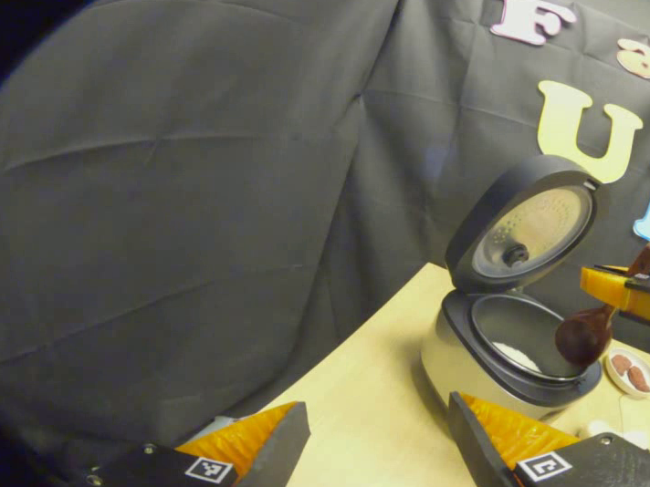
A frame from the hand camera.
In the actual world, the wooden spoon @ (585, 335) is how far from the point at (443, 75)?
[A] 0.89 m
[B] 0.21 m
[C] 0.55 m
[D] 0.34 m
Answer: [A]
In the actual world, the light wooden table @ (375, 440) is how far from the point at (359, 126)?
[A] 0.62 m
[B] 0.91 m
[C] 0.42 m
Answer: [B]
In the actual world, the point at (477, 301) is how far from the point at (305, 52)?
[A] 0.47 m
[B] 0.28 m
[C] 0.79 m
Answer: [C]
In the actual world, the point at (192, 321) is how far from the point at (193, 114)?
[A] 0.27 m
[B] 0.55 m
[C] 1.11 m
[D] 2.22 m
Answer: [B]
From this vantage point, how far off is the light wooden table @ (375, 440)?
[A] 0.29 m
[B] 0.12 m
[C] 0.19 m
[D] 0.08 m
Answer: [A]
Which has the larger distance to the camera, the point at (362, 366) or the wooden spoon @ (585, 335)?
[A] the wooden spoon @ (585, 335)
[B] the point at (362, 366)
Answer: [B]
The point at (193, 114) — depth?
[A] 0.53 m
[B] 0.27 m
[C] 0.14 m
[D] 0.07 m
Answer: [A]
